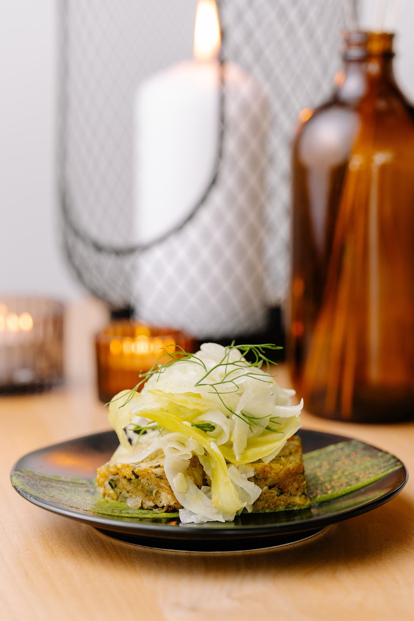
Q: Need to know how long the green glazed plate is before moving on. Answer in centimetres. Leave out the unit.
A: 19.6
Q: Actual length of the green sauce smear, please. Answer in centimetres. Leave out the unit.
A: 20.5
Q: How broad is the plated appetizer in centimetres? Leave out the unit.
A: 10.8
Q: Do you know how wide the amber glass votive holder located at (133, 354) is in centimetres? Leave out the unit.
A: 7.0
